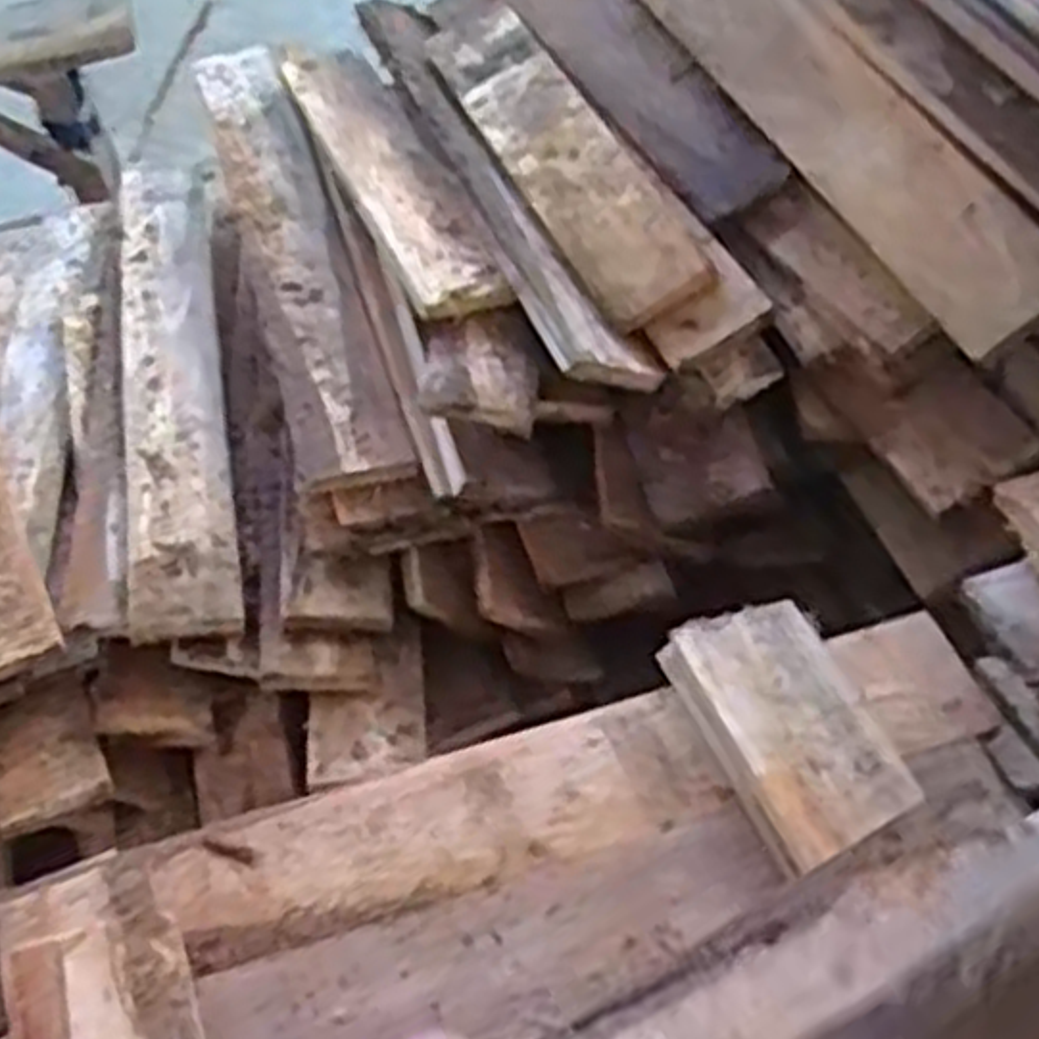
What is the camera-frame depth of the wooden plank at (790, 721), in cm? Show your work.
Edge pixels: (718, 617), (860, 843)
Actual size across the view ≈ 12.1 cm
Size in pixels = sqrt((860 - 718)^2 + (843 - 617)^2) = 267 px
Focal length ≈ 1350 px
Depth = focal length * actual size / size in pixels = 1350 * 12.1 / 267 = 61.2 cm
